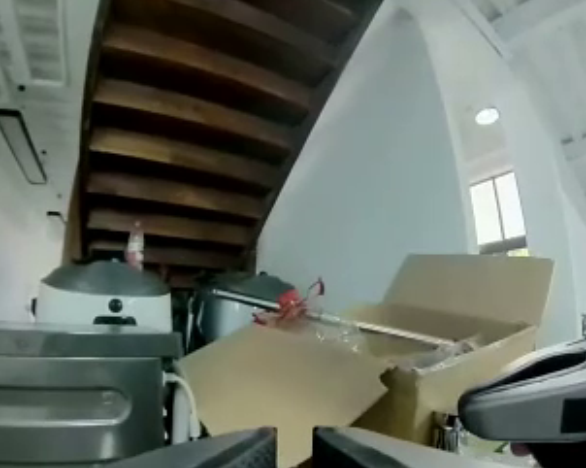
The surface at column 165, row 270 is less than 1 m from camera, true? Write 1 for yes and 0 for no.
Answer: 0
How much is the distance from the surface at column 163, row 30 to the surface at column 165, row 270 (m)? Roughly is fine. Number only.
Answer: 1.6
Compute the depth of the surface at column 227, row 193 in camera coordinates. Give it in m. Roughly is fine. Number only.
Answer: 2.1
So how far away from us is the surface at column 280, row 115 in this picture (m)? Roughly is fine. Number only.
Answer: 1.8
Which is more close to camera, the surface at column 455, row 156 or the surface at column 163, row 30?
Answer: surface at column 455, row 156
